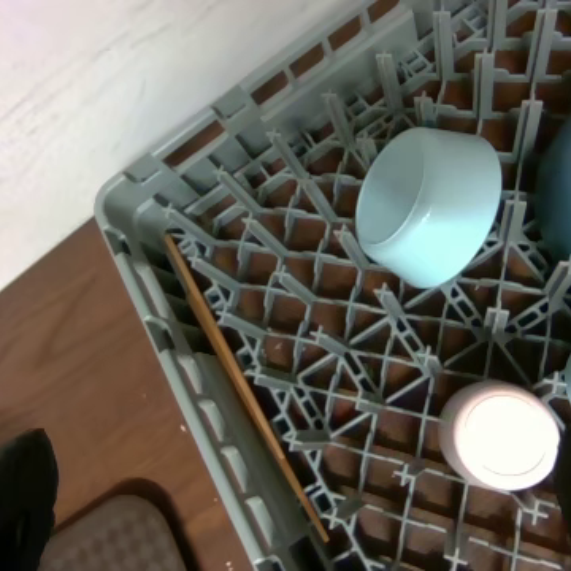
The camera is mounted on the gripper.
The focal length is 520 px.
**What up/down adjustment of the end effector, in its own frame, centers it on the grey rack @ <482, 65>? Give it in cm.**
up 6cm

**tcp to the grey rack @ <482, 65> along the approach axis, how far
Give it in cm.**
around 34cm

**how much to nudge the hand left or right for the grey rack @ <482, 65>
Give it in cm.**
right 14cm

